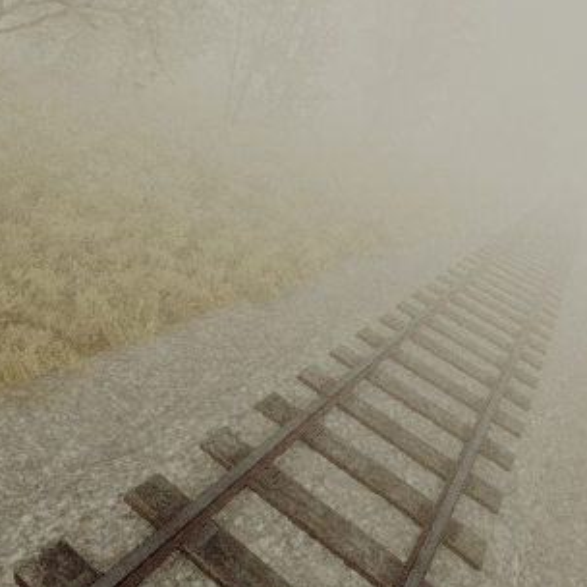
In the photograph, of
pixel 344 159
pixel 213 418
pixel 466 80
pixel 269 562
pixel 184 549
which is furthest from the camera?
pixel 466 80

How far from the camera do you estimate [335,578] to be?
16.3ft

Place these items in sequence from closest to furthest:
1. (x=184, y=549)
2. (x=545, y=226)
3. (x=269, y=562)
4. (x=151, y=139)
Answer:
1. (x=184, y=549)
2. (x=269, y=562)
3. (x=151, y=139)
4. (x=545, y=226)

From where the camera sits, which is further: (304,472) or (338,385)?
(338,385)

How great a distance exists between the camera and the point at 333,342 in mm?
8605

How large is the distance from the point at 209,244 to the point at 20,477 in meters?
6.03

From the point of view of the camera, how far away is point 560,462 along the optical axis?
28.2 ft

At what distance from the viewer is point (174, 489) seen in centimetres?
496

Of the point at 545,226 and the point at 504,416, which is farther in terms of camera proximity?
the point at 545,226

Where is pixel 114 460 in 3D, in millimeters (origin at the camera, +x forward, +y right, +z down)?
(5113, -1465, 1342)

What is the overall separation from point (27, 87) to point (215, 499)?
13678 millimetres

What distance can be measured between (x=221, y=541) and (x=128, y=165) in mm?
9747

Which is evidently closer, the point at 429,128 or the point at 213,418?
the point at 213,418

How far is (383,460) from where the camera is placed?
21.7ft

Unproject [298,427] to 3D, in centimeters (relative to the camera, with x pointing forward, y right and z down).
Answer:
(612, 3, 127)

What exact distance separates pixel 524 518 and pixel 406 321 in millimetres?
4129

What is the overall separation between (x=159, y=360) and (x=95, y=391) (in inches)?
39.4

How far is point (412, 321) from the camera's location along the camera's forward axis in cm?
986

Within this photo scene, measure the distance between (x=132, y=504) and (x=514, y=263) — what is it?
616 inches

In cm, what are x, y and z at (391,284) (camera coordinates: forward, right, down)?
(1222, 189, -21)

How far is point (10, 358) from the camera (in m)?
5.99
